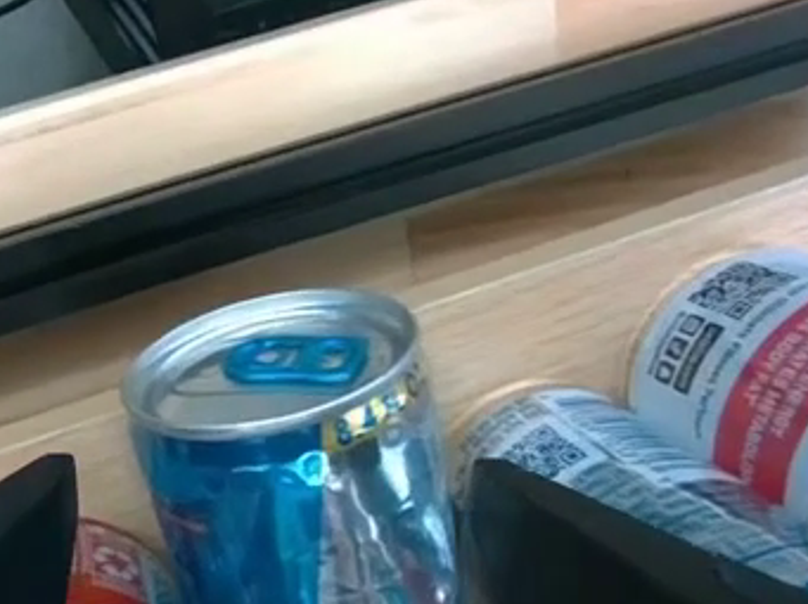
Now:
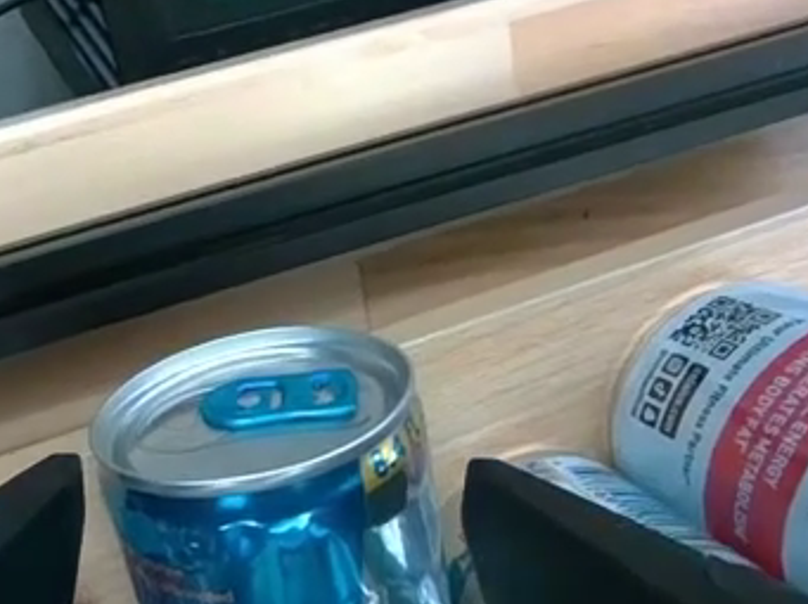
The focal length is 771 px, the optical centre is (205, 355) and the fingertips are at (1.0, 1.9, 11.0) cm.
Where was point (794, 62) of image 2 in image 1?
out of view
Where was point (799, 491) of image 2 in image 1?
[804, 439]
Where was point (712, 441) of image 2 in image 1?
[723, 395]
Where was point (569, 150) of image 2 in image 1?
[608, 113]
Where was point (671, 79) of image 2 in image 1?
[716, 40]
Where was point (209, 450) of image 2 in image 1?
[230, 397]
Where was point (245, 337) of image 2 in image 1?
[276, 298]
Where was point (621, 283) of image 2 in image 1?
[643, 246]
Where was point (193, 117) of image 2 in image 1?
[221, 93]
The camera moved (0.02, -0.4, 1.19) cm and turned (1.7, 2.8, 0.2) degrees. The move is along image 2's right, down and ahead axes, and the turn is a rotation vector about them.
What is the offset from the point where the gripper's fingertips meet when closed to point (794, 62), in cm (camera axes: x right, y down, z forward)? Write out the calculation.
Same point in image 1: out of view, so can't triangulate
Estimated depth ≈ 17.7 cm
Right of the camera ≈ 13.7 cm
Down from the camera ≈ -6.8 cm
Offset = (right, down, depth) − fingertips = (13.7, -6.8, 17.7) − (1.0, 1.9, 11.0) = (12.7, -8.7, 6.7) cm
If I closed now, would that point be between the fingertips? no
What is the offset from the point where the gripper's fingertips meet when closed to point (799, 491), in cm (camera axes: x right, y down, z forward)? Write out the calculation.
Same point in image 1: (804, 439)
Lens distortion: small
Without the rotation = (804, 439) rotated by (-1.7, -2.8, -0.2) degrees = (748, 457)
Disparity in x = 748 − 799 = -51 px
Pixels from centre = 748 − 205 = 543 px
Depth = (focal length × move right − pixels from centre × move ahead) ÷ disparity = (771 × 0.02 − 543 × 1.19) ÷ (-51) = (15.42 − 646.17) ÷ (-51) = -630.75 ÷ (-51) = 12.4 cm
Right of the camera = (x − centre x) × depth ÷ focal length = (799 − 205) × 12.4 ÷ 771 = 9.6 cm
Down from the camera = (y − centre y) × depth ÷ focal length = (491 − 355) × 12.4 ÷ 771 = 2.2 cm
Offset = (right, down, depth) − fingertips = (9.6, 2.2, 12.4) − (1.0, 1.9, 11.0) = (8.6, 0.3, 1.4) cm
If I closed now, would that point be between the fingertips? no
